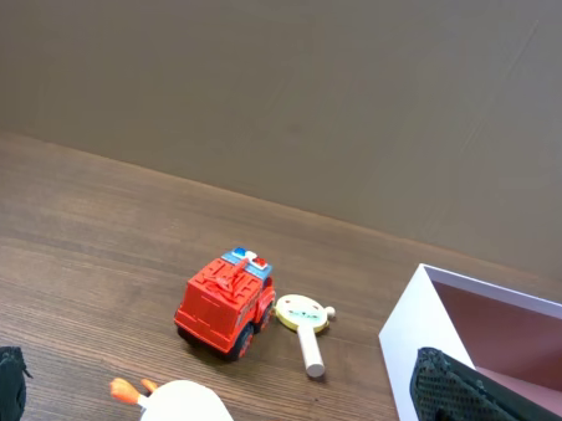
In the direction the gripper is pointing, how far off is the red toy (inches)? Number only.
6.8

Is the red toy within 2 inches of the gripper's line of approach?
Nope.

